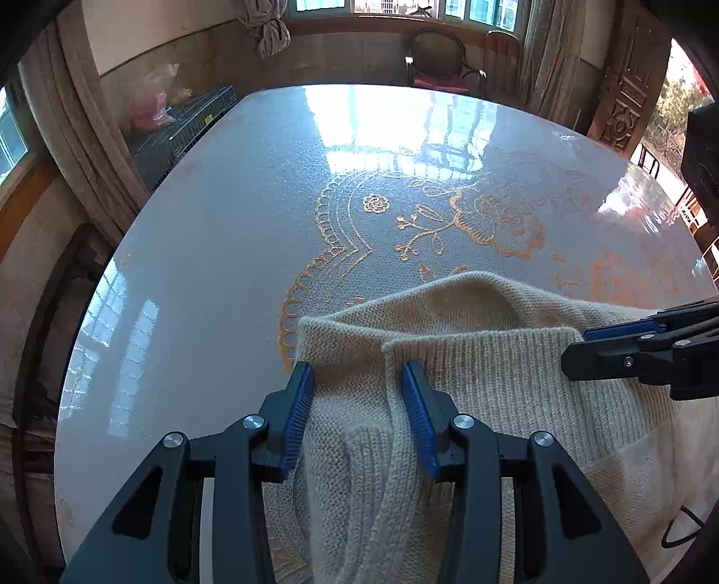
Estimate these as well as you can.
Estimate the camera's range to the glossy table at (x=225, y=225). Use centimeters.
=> 20.4
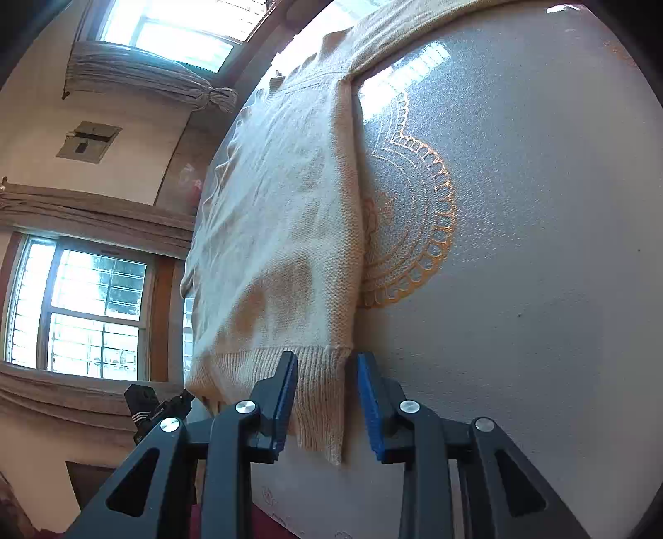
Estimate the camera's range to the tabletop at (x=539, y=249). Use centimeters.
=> 7.0
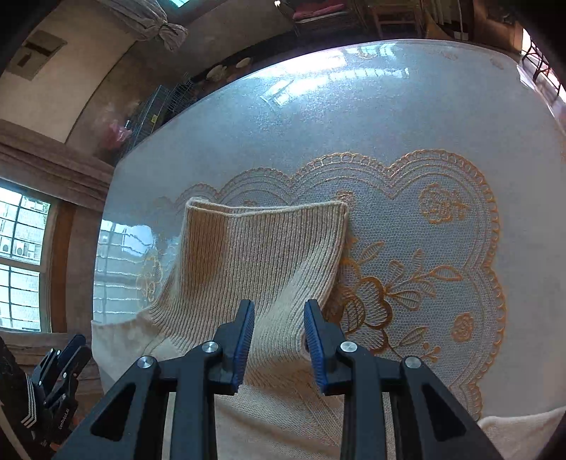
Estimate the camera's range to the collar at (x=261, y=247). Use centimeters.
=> 18.3
